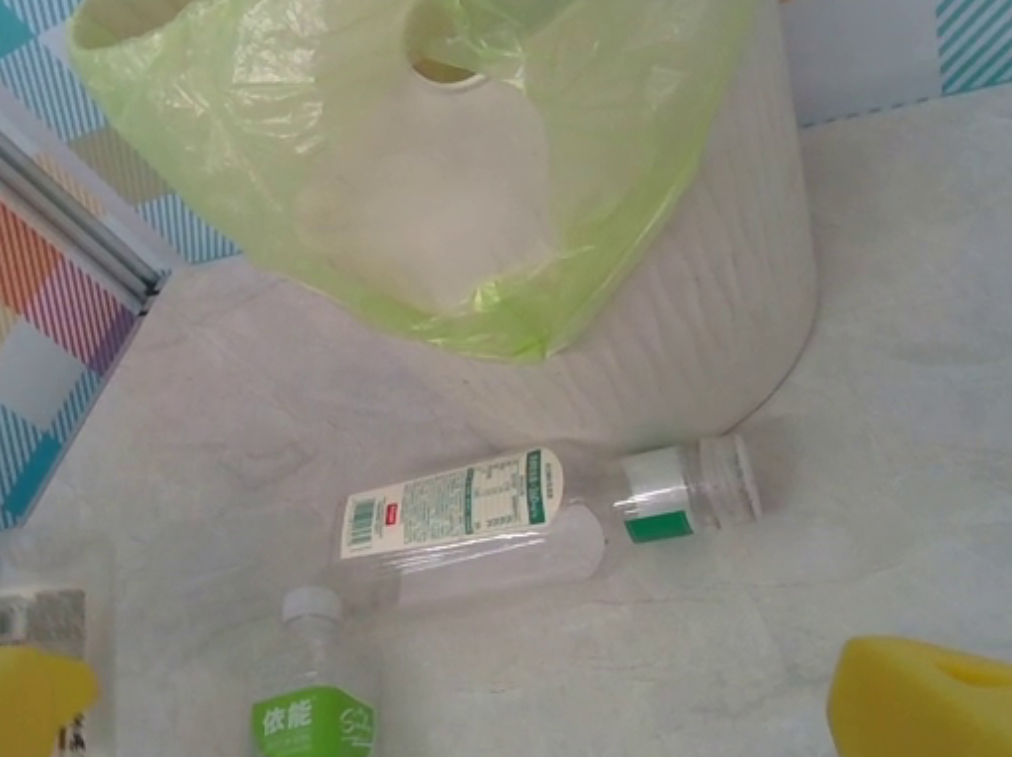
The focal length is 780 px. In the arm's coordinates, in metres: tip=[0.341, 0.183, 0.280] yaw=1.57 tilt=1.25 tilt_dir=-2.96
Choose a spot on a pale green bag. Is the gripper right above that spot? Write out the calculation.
Pale green bag: pixel (239, 58)
Spot straight below the gripper: below the picture
Error right in the picture: about -0.046 m
Error up in the picture: about 0.172 m
Picture right, in the arm's axes = (cos(yaw), sin(yaw)) = (cos(1.57), sin(1.57)) = (0.001, 1.000)
Picture up, in the arm's axes = (-sin(yaw), cos(yaw)) = (-1.000, 0.001)
Move = error right * picture right + error up * picture up = -0.046 * (0.001, 1.000) + 0.172 * (-1.000, 0.001) = (-0.172, -0.046) m
Target = tip + move = (0.341, 0.183) + (-0.172, -0.046) = (0.169, 0.137) m
Distance to move = sqrt((-0.172)^2 + (-0.046)^2) = 0.178 m
Lined up (within 0.02 m)? 0.178 >= 0.02, so no
